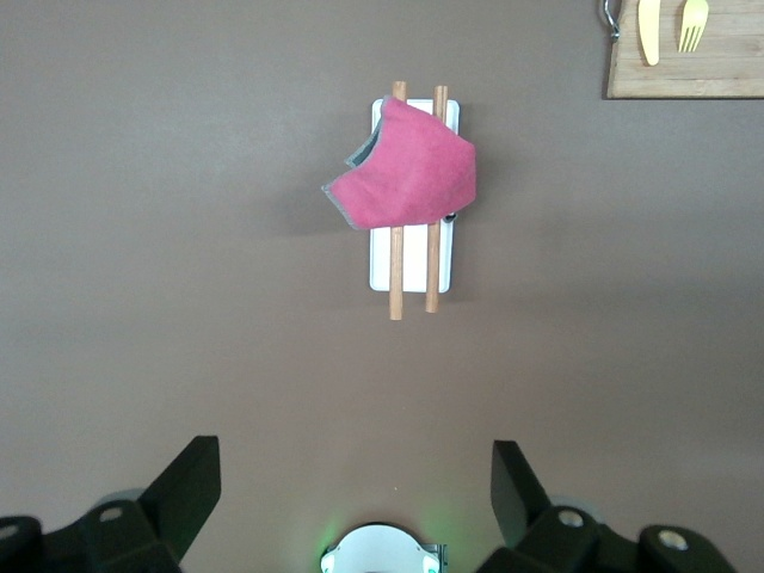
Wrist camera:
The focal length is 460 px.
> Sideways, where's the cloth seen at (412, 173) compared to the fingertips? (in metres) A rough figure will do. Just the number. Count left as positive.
-0.03
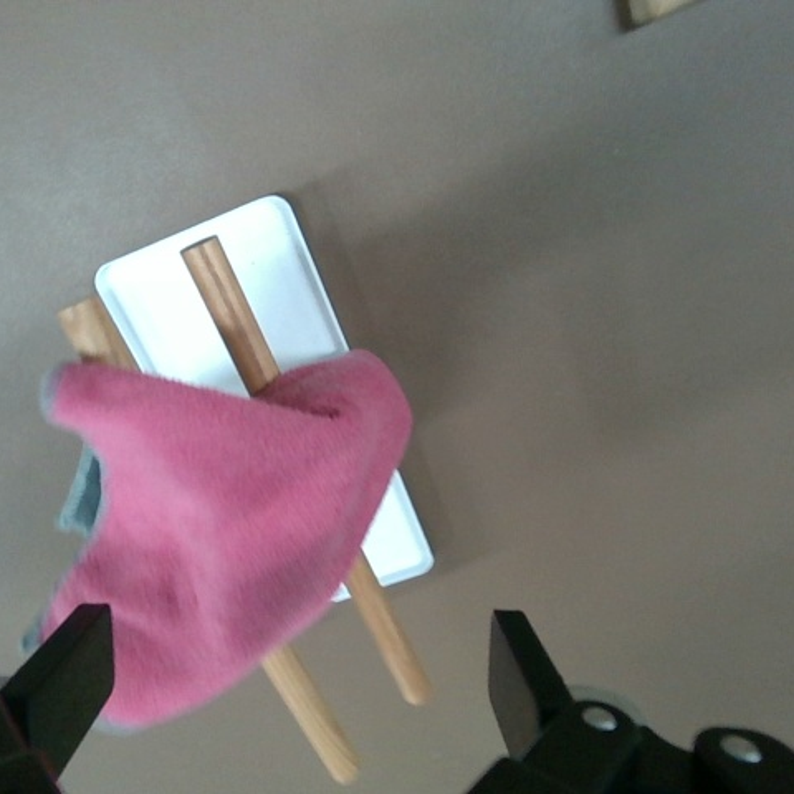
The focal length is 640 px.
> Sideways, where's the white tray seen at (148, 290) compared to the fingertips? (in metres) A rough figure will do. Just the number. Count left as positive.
0.09
